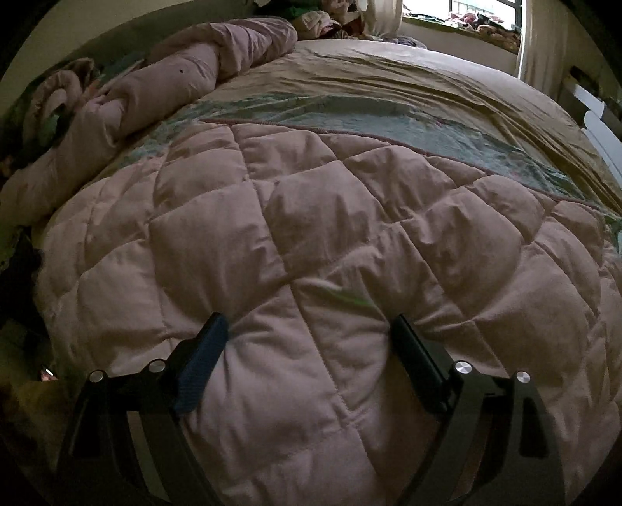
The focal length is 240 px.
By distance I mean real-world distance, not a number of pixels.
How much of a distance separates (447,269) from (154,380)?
5.13 inches

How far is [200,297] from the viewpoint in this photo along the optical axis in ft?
0.348

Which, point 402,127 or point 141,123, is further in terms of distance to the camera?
point 141,123

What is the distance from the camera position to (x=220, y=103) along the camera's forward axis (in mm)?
503

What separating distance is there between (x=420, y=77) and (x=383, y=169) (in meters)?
0.611

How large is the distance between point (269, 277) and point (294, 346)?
0.034 meters

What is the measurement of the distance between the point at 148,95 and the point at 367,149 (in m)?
0.702

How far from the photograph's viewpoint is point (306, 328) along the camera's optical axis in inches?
3.86

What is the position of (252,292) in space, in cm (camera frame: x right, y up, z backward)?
(-2.6, -1.7, -10.7)

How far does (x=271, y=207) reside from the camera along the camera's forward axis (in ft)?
0.424

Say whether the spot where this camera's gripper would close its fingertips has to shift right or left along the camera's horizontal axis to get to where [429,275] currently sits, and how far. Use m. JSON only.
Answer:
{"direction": "right", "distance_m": 0.055}

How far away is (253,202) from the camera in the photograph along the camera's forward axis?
13.2cm

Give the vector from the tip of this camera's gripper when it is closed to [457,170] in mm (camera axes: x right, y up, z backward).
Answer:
(105, 97, -9)

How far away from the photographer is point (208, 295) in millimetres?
106

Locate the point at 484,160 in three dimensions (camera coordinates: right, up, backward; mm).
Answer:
(260, 142, -262)

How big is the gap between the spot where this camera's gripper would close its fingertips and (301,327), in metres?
0.031

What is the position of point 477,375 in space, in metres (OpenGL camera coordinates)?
(0.059, -0.042, -0.060)

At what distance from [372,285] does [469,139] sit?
1.189 feet

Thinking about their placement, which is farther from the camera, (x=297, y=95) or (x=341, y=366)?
(x=297, y=95)

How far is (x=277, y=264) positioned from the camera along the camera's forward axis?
11.3cm

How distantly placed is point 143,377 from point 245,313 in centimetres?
5.5

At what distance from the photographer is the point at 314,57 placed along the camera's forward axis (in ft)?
2.382

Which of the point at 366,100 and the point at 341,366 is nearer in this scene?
the point at 341,366

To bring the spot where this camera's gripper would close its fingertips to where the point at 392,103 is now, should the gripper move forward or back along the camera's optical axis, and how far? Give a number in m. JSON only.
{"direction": "forward", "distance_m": 0.229}

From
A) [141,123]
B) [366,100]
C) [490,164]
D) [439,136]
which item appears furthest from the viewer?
[141,123]

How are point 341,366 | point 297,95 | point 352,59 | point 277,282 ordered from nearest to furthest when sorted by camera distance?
point 341,366 → point 277,282 → point 297,95 → point 352,59

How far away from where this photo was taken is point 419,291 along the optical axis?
10.1 cm
